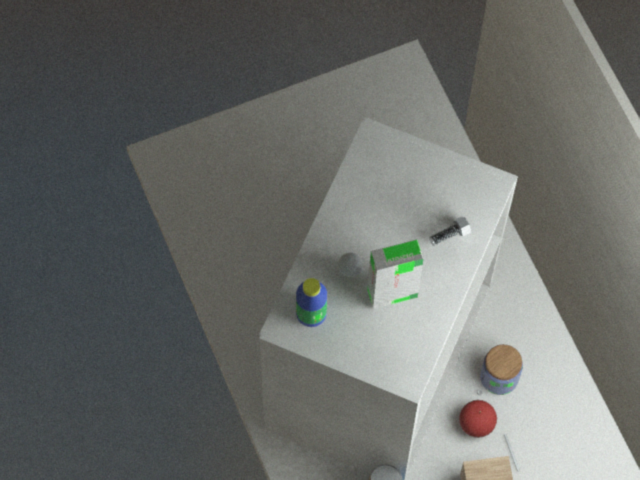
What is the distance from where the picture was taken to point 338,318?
3268 millimetres

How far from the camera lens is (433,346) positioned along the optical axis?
3247 mm

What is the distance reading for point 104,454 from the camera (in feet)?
15.342

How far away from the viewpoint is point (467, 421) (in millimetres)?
3666

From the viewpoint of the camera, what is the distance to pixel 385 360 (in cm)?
323.6

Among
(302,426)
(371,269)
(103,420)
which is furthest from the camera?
(103,420)

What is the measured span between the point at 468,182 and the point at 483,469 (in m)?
0.604

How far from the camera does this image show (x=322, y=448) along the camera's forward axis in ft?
12.037

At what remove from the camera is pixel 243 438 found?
469.7cm

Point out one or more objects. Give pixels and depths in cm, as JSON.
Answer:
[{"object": "jar", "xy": [501, 369], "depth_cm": 367.3}, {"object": "bolt", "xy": [451, 231], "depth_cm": 331.4}]

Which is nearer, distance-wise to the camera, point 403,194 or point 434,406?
point 403,194

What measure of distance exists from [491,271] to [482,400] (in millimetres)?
271

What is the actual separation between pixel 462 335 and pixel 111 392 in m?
1.284

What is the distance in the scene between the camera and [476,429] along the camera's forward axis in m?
3.663

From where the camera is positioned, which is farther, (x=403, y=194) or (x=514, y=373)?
(x=514, y=373)

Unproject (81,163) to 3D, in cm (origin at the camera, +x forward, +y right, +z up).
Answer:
(501.7, -65.5, 21.0)

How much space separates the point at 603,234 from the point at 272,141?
2.442ft

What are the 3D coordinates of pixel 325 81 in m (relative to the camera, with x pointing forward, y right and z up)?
(4.052, 0.012, 0.352)
